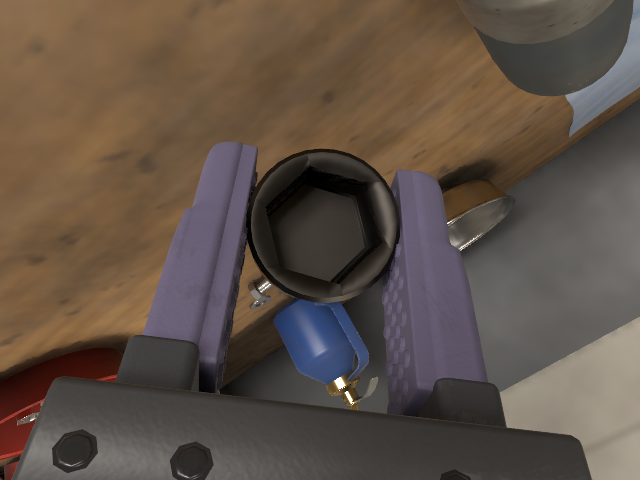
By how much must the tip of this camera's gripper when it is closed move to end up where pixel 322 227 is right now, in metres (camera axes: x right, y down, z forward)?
(0.000, 0.010, -0.003)

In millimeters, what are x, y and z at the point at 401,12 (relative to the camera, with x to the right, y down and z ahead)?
(39, -110, 268)

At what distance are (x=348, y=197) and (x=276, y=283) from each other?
0.031 meters

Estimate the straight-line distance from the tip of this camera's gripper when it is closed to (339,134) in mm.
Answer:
220

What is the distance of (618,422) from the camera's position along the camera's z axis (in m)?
0.616

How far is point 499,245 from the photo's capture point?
686mm

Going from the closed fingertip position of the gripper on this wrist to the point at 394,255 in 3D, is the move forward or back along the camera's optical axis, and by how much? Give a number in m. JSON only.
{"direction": "back", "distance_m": 0.018}

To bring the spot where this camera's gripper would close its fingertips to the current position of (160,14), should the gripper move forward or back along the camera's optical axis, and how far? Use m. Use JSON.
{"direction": "forward", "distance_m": 0.069}

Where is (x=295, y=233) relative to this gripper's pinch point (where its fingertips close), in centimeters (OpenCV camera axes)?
(-0.6, 1.2, -0.3)

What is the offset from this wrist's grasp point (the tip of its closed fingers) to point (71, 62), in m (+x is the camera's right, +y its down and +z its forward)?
(-0.089, -0.050, 0.068)

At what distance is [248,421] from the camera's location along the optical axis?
0.221ft

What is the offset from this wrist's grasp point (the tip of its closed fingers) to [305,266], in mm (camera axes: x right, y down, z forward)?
(-4, 19, -4)

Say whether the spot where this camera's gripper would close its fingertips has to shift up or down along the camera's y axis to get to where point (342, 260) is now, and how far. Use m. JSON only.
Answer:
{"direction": "down", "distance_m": 0.018}

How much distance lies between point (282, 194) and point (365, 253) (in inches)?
0.88

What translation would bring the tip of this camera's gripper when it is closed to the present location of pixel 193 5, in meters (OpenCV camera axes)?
(-0.047, -0.073, 0.073)

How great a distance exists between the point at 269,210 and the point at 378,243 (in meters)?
0.025

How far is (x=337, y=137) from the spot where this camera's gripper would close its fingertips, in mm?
221

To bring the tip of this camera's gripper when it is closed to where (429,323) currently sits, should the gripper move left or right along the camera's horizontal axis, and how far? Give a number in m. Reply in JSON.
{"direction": "right", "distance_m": 0.018}

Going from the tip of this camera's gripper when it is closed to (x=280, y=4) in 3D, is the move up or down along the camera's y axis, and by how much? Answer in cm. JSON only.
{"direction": "up", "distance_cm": 8.2}

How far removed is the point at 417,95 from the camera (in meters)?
0.350
